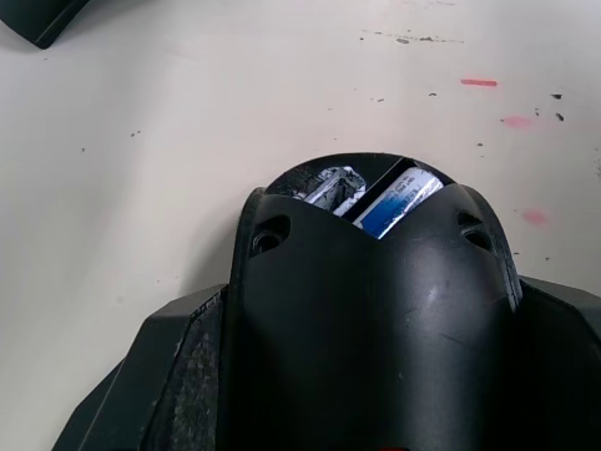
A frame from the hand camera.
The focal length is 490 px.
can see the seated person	no
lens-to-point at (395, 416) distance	7 centimetres
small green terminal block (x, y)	no small green terminal block visible
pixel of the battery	(399, 202)
